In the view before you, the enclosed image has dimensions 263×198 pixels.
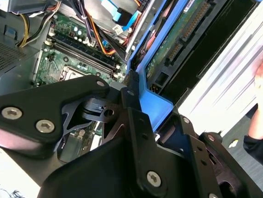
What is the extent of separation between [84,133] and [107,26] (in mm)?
264

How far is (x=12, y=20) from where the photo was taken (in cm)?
36.8

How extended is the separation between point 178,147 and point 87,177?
0.199ft

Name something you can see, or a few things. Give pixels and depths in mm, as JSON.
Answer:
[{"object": "disk", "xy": [179, 38], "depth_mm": 120}]

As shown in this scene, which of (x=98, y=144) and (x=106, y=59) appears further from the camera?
(x=98, y=144)

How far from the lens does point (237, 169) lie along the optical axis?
0.315 ft

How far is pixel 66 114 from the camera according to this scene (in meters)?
0.091

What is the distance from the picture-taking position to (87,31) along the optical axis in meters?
0.317

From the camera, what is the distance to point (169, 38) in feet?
0.431

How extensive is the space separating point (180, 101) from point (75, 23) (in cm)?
30.7

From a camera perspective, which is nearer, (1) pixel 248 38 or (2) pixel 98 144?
(1) pixel 248 38

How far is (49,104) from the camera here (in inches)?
3.04

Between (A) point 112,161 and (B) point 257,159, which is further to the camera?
(B) point 257,159

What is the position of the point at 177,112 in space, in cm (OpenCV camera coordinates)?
(3.3, 1.0, 13.0)

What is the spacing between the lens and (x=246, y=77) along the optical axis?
42.4cm

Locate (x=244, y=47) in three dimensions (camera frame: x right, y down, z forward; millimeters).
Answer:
(247, -113, 390)

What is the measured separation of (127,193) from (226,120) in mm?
505

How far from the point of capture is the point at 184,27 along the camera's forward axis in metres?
0.117
